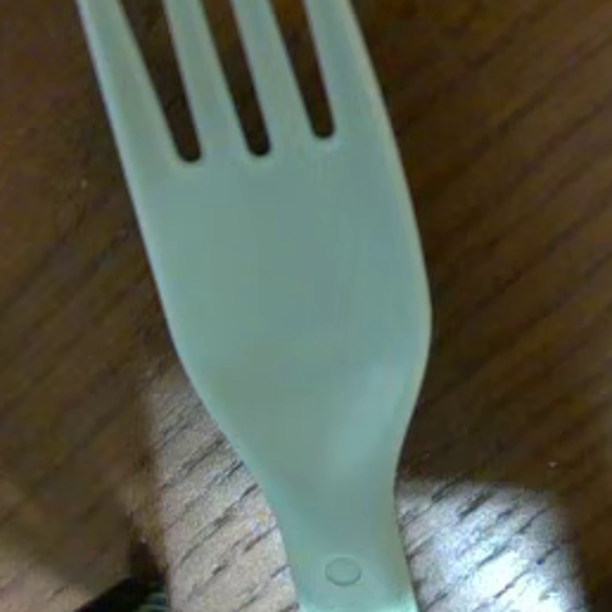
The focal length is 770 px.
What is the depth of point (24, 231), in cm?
7.7
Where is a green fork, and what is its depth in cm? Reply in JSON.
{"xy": [278, 231], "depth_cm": 7.3}
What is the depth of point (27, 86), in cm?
7.1
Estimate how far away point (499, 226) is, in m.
0.07
